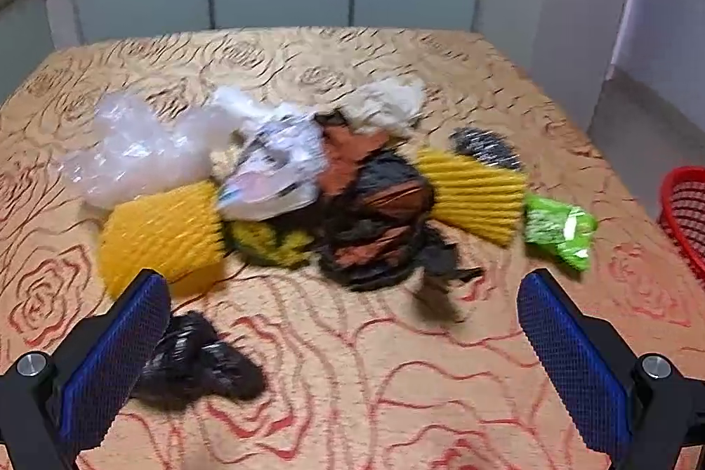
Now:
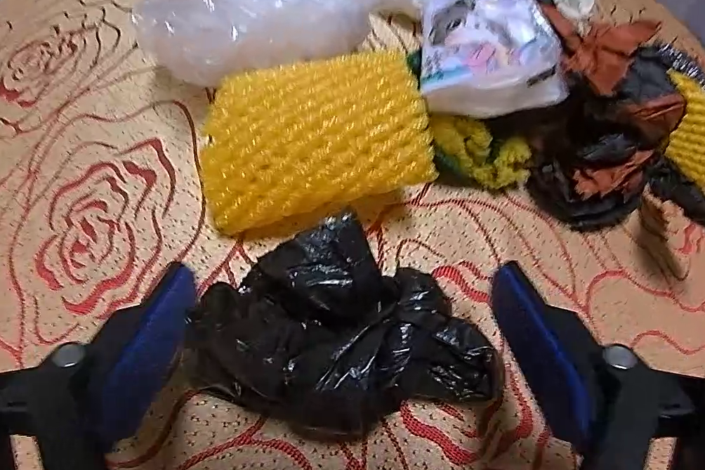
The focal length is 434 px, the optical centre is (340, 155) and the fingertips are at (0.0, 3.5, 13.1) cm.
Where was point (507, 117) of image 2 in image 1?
[279, 218]
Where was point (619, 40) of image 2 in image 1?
[357, 150]
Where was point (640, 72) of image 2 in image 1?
[377, 171]
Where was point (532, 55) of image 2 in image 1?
[286, 175]
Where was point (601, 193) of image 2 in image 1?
[359, 263]
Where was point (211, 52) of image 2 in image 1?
[104, 190]
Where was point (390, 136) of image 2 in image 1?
[189, 238]
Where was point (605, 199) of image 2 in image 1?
[371, 267]
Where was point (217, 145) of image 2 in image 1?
[105, 247]
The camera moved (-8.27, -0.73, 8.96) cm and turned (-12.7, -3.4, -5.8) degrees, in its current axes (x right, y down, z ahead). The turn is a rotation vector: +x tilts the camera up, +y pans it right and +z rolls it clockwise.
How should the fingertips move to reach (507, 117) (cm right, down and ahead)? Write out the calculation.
Same point in image 1: (279, 218)
Lens distortion: small
With the camera's turn undone = (279, 218) rotated by (12.7, 3.4, 5.8) degrees = (304, 116)
Parallax in x = 304 − 507 = -203 px
Pixels from centre = 304 − 340 = -36 px
Depth = (focal length × move right − pixels from centre × move ahead) / parallax = (434 × (-8.27) − (-36) × 8.96) / (-203) = (-3589.18 − (-322.56)) / (-203) = -3266.62 / (-203) = 16.1 cm
Right of the camera ≈ 6.5 cm
Down from the camera ≈ -1.5 cm
From the fingertips = (right, down, depth) − fingertips = (6.5, -1.5, 16.1) − (0.0, 3.5, 13.1) = (6.5, -5.0, 3.0) cm
Between the fingers? no
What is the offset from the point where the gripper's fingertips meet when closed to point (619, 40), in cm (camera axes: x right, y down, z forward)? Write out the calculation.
Same point in image 1: (357, 150)
Lens distortion: too large to triangulate
Estimated depth ≈ 13.9 cm
Right of the camera ≈ 10.9 cm
Down from the camera ≈ -4.5 cm
From the fingertips = (right, down, depth) − fingertips = (10.9, -4.5, 13.9) − (0.0, 3.5, 13.1) = (10.9, -8.0, 0.8) cm
Between the fingers? no
